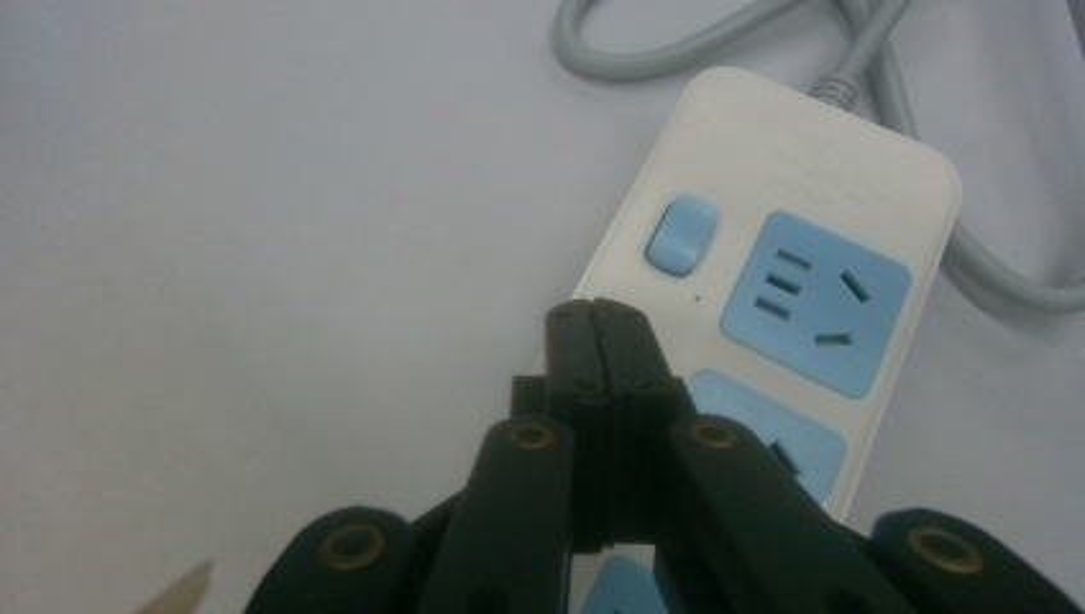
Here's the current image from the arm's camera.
Toward the blue socket, the power strip must move in the image in this vertical direction: down.
The direction the power strip must move sideways to be horizontally centred in the image is left.
the way the blue socket has to move sideways to be horizontally centred in the shot: left.
